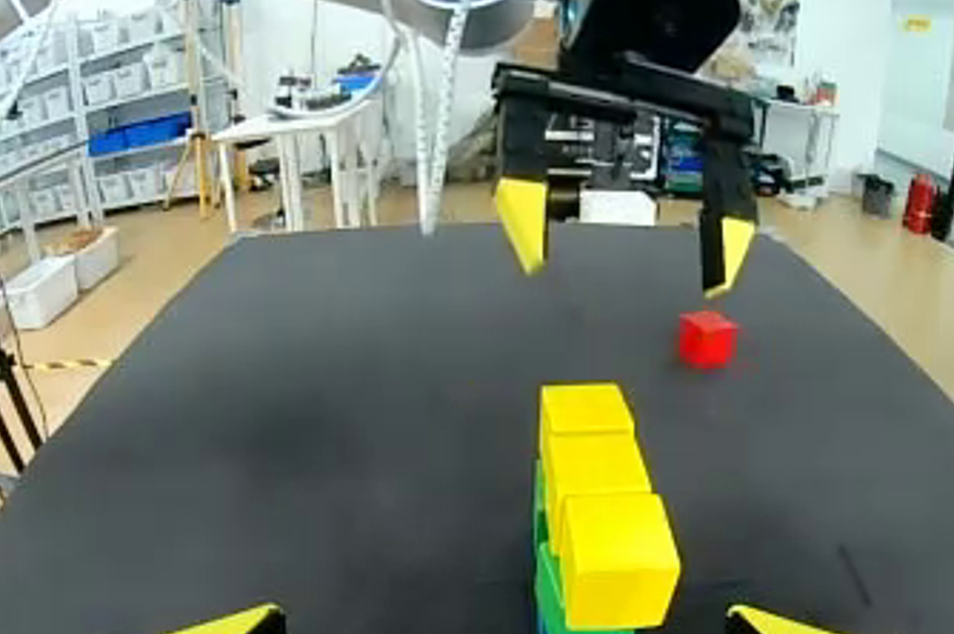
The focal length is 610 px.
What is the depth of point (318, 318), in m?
0.483
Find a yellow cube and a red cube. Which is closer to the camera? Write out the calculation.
Yellow cube: at (618, 561), depth ~ 16.1 cm
Red cube: at (709, 338), depth ~ 41.7 cm
Depths: 16.1 < 41.7
Answer: yellow cube
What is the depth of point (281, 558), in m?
0.268
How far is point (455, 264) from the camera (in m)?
0.579
